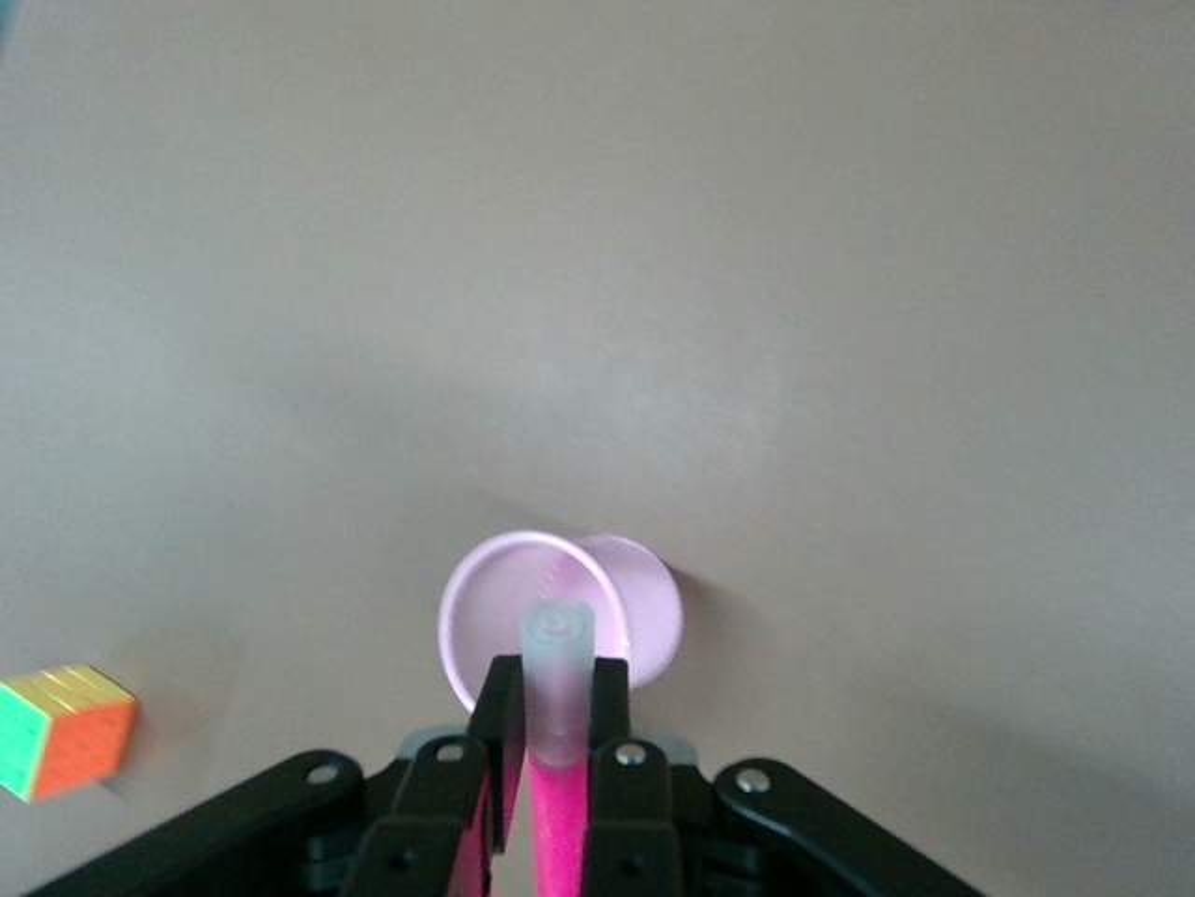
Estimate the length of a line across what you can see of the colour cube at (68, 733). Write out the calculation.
True size ≈ 8.2 cm
Edge pixels: (68, 668), (68, 787)
Size in pixels = 787 - 668 = 119 px
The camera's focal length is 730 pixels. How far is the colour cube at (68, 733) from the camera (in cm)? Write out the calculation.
Distance from the camera = focal length · true size / size in pixels = 730 · 8.2 / 119 = 50.3 cm
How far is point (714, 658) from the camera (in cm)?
37.4
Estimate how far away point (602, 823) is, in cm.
9.5
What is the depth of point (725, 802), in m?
0.107
